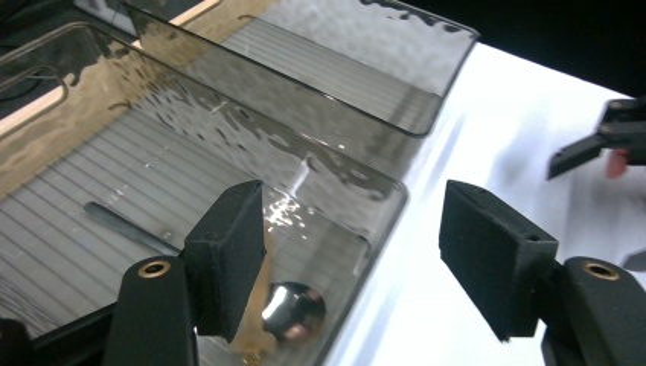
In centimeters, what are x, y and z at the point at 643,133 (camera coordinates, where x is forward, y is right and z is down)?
(22.1, 21.7, -3.3)

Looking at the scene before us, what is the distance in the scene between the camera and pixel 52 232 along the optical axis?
0.225 metres

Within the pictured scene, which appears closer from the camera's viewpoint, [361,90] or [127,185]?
[127,185]

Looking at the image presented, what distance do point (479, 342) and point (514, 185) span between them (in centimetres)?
14.5

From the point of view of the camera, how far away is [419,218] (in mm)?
260

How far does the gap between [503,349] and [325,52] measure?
1.056ft

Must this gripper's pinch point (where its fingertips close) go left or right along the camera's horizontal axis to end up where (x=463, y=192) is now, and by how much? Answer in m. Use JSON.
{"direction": "right", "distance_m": 0.028}

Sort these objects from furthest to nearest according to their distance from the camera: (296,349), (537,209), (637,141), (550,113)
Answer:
(550,113), (537,209), (637,141), (296,349)

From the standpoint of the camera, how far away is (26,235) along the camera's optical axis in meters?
0.222

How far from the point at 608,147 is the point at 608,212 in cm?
8.5

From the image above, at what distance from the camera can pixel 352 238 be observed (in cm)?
24.2

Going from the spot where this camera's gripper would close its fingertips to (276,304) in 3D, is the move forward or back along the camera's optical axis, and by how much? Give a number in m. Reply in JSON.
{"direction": "forward", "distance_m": 0.082}

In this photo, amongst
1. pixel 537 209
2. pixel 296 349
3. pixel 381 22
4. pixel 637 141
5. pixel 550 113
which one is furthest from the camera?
pixel 550 113

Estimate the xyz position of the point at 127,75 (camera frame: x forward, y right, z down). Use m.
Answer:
(0.258, -0.153, -0.084)

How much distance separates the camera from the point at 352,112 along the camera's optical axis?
0.701ft

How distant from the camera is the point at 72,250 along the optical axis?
0.719ft

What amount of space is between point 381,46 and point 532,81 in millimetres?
189

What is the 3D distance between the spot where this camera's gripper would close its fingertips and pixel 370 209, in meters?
0.103

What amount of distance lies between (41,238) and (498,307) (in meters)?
0.274

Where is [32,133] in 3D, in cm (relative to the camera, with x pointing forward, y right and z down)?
(24.4, -21.5, -3.6)

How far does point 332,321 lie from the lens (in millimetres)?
205

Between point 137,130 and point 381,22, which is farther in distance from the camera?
point 381,22

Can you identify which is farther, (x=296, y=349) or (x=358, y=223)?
(x=358, y=223)

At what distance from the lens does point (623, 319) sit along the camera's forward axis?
0.171 ft

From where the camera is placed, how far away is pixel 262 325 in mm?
190

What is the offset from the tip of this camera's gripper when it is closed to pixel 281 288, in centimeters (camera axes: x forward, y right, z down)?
(8.8, -3.5, 5.8)
